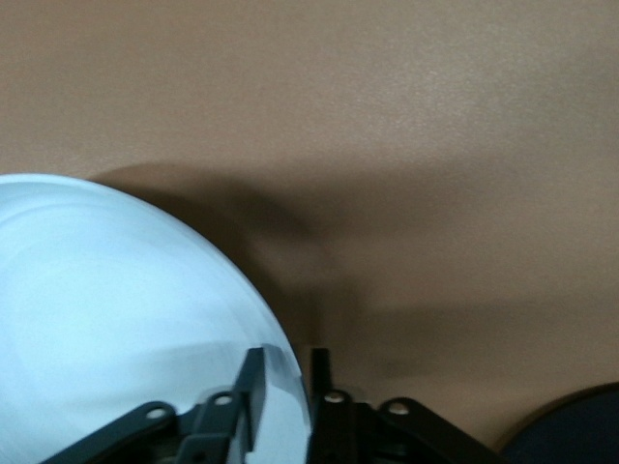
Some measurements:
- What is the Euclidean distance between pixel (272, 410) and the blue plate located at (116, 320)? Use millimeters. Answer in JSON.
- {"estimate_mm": 82}
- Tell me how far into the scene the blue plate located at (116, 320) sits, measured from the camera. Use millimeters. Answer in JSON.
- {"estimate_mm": 171}
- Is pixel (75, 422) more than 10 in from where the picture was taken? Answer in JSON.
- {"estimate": false}
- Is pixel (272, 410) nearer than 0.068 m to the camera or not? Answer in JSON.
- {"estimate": false}
